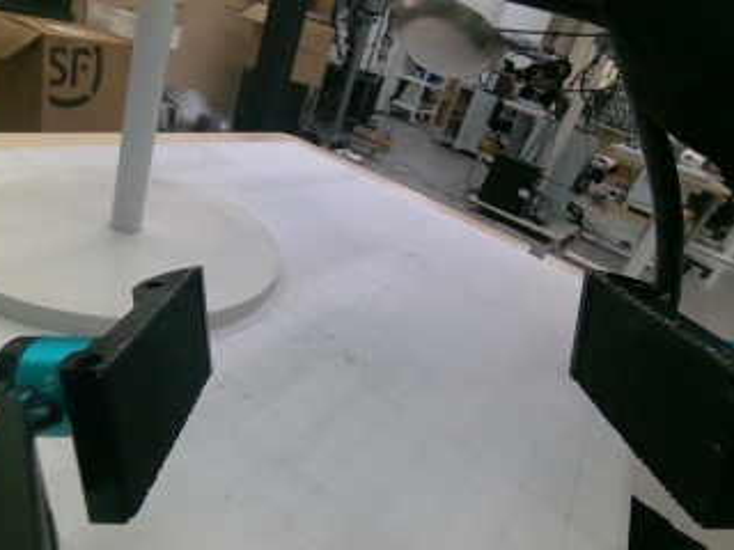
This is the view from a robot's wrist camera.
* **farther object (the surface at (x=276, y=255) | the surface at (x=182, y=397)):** surface at (x=276, y=255)
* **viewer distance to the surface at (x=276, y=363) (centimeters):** 26.8
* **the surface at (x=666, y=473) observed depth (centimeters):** 8.0
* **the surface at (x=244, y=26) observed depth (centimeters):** 283.2
